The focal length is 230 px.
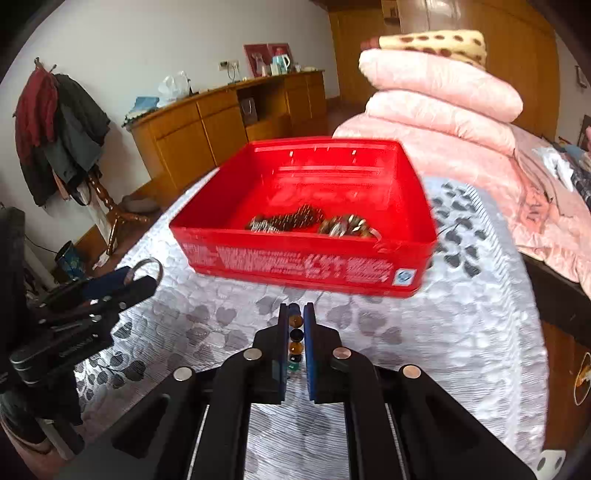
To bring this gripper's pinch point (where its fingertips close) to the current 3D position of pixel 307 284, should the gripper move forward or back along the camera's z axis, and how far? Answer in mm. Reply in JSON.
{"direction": "forward", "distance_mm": 76}

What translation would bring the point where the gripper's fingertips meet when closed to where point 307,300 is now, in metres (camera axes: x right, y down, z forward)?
(0.010, 0.008, 0.075)

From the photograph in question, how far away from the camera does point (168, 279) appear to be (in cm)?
24.8

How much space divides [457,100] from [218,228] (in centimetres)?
86.5

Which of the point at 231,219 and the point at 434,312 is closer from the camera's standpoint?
the point at 434,312

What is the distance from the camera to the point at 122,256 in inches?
45.83

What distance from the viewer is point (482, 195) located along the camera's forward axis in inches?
10.92

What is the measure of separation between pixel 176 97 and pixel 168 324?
1679 mm

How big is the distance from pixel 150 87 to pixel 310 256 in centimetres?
203.2

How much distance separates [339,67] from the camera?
2.919 meters

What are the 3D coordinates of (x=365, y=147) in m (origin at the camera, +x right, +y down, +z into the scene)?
(0.108, -0.159, 0.310)

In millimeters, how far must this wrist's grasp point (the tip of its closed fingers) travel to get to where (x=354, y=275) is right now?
72

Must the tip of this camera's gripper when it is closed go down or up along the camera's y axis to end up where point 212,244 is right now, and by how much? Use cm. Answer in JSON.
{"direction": "up", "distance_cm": 4.2}

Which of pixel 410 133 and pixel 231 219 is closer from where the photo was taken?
pixel 231 219

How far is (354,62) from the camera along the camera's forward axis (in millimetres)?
2718

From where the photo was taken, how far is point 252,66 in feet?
6.039

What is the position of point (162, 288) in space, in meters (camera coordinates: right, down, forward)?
(-0.160, 0.044, 0.238)

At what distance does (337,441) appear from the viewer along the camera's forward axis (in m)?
0.114

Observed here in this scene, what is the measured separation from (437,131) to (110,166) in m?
2.063

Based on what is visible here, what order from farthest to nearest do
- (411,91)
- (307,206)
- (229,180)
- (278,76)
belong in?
(278,76)
(411,91)
(229,180)
(307,206)

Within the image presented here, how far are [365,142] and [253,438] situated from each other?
1.243 ft

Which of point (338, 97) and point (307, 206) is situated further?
point (338, 97)

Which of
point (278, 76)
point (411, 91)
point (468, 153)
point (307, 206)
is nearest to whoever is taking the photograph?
point (307, 206)

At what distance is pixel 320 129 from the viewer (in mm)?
2122

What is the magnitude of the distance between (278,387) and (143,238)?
0.369 meters

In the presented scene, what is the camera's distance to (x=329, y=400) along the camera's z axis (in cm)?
6.4

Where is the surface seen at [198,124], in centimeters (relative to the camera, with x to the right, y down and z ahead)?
(-69.2, -90.4, 133.5)
